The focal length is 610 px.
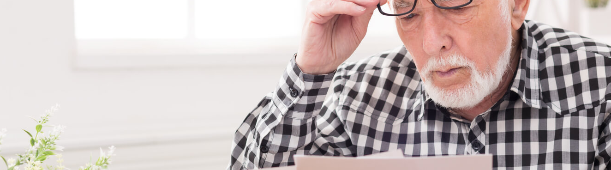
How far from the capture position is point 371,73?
1494 mm

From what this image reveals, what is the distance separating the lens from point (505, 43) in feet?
4.13

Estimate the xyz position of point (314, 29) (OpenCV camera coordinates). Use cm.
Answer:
(2, -11, 124)

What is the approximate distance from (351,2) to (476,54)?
0.28 meters

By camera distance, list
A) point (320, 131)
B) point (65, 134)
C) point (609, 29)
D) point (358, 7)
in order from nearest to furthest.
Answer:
point (358, 7), point (320, 131), point (65, 134), point (609, 29)

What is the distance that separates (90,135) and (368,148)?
0.85 metres

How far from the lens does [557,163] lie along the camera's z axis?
1.23 meters

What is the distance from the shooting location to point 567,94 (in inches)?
49.9

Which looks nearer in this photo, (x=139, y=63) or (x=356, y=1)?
(x=356, y=1)

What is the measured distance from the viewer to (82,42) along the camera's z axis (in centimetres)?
187

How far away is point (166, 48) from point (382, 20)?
90cm

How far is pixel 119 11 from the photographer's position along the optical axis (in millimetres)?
1990

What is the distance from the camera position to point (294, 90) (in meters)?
1.23

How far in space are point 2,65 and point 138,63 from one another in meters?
0.37

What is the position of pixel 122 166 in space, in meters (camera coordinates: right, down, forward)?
(-0.55, 0.24, 1.84)

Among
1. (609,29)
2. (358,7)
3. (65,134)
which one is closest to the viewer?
(358,7)

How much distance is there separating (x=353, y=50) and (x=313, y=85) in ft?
0.46

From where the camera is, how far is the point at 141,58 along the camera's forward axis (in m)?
1.85

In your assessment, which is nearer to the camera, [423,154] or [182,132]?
[423,154]

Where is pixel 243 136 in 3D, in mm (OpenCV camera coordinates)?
(-134, 114, 1331)

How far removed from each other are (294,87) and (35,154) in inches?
21.2

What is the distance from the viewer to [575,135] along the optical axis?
1227 mm

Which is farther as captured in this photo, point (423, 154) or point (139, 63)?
point (139, 63)
